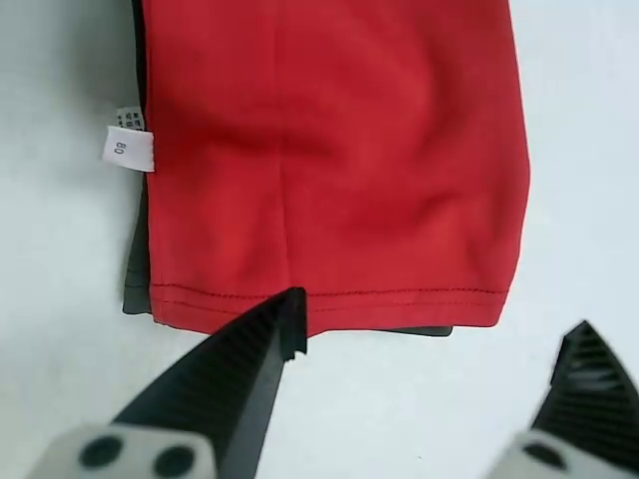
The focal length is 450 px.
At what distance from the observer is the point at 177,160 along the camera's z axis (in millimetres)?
156

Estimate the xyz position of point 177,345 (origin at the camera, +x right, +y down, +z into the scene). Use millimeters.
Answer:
(-69, 48, 206)

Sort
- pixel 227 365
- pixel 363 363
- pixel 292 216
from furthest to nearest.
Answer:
pixel 363 363 → pixel 292 216 → pixel 227 365

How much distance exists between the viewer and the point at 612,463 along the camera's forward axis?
7.4cm

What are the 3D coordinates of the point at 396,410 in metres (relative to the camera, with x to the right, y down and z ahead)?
(0.037, 0.092, 0.243)

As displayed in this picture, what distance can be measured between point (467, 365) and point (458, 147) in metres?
0.128

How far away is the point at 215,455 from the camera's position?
0.245 ft

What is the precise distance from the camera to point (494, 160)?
0.597ft

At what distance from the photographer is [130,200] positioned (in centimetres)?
19.0

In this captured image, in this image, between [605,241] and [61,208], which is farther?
[605,241]

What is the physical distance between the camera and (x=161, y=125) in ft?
0.485

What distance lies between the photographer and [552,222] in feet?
0.802

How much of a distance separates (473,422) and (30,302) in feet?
0.757

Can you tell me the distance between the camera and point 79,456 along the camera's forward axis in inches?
2.77

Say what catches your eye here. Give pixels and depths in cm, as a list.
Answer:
- red shirt [329, 150]: 17.2 cm

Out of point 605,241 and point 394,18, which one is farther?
point 605,241

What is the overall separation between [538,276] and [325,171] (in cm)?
14.7

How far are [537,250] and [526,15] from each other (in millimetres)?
119
